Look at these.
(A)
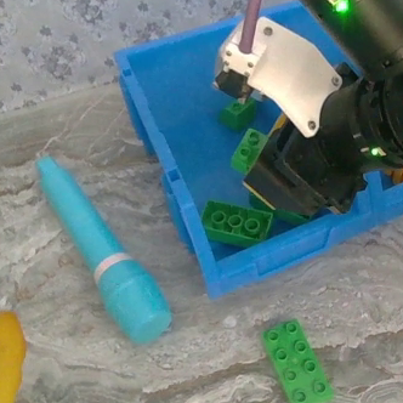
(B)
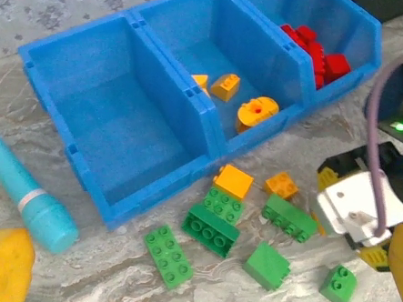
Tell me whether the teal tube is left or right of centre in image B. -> left
